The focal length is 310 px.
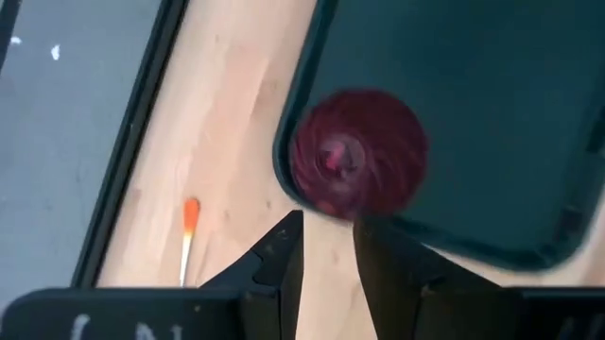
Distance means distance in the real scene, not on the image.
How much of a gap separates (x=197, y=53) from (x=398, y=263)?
36.1cm

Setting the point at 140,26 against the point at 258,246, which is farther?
the point at 140,26

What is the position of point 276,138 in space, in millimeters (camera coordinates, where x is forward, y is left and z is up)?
(344, 32, 39)

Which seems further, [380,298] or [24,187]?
[24,187]

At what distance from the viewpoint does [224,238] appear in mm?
366

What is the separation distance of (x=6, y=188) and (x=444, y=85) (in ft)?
1.79

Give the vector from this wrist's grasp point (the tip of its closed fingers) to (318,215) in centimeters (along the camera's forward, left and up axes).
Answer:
(25.0, -0.5, -3.1)

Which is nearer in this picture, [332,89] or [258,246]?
[258,246]

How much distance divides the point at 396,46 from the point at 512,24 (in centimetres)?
13.1

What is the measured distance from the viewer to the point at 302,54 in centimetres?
34.3

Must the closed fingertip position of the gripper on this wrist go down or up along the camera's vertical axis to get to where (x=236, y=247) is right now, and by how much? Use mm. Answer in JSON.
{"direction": "down", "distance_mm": 70}

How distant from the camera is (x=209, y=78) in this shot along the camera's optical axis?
0.36m

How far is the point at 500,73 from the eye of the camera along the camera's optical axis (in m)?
0.34

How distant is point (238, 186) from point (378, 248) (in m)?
0.29

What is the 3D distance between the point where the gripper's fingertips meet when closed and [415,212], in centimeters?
27.1

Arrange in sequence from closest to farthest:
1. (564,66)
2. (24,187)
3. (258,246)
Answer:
(258,246) < (564,66) < (24,187)

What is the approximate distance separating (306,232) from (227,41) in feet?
0.80

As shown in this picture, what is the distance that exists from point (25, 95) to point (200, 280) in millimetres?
313

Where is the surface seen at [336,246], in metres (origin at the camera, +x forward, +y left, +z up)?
(0.360, -0.036, -0.087)

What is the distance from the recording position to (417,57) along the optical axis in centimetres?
34.7

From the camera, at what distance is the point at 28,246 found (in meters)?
0.38

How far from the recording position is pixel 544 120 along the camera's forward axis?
342 mm

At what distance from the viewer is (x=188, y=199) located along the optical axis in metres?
0.37

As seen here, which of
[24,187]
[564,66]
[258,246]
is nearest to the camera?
[258,246]

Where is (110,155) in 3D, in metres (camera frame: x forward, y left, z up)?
(0.363, 0.233, 0.021)

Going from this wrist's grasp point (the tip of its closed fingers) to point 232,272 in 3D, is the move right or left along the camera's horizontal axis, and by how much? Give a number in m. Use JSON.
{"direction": "left", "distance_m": 0.025}

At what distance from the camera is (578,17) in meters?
0.34
